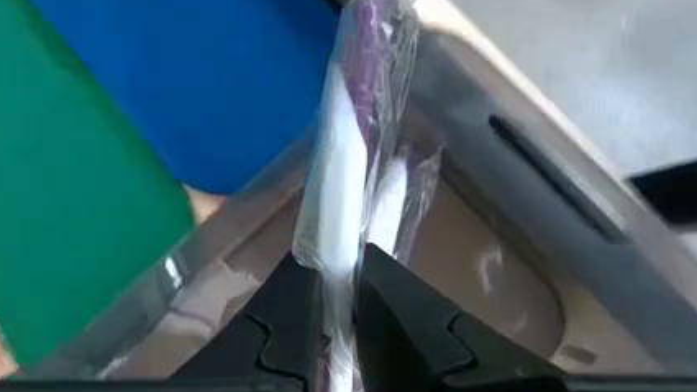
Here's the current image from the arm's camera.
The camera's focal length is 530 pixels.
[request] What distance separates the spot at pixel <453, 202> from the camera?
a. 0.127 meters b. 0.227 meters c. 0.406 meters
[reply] b
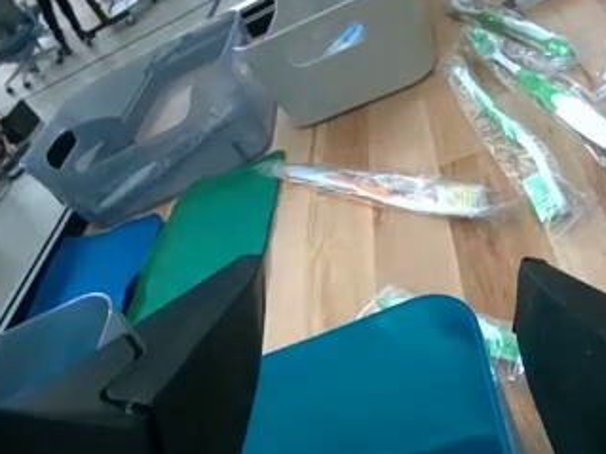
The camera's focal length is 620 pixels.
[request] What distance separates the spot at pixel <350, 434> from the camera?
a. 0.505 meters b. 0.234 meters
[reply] b
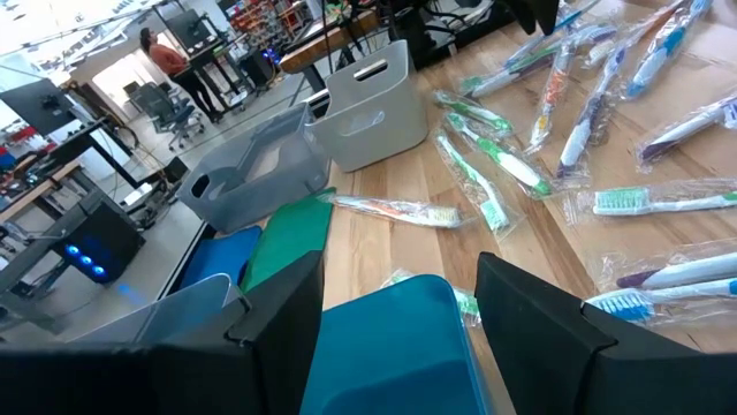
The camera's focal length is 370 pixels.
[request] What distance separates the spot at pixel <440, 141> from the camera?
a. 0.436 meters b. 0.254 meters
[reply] a
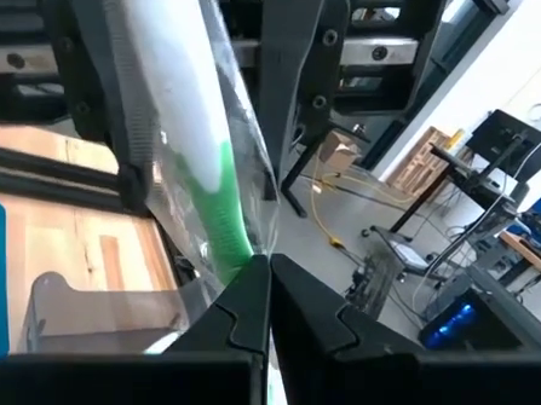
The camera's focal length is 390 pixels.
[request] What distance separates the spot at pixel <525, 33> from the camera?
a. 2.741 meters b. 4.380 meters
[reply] b
